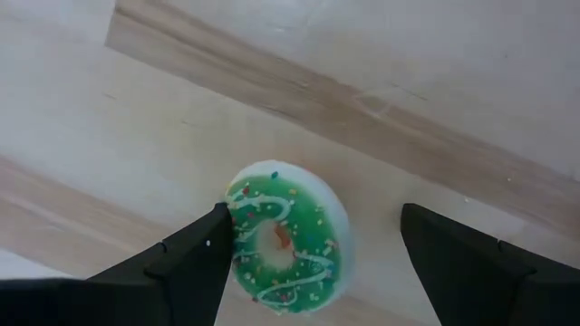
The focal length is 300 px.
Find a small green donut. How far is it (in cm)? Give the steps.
Location: (293, 240)
Edge pixels: (234, 241), (349, 230)
Span in pixels = sqrt((349 - 234)**2 + (241 - 230)**2) = 116 px
Physical span ~ 3.5 cm
Distance from the camera = focal length * physical span / span in pixels = 300 * 3.5 / 116 = 9.1 cm
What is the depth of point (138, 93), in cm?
9.1
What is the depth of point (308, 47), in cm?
8.7
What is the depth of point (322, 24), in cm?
8.6
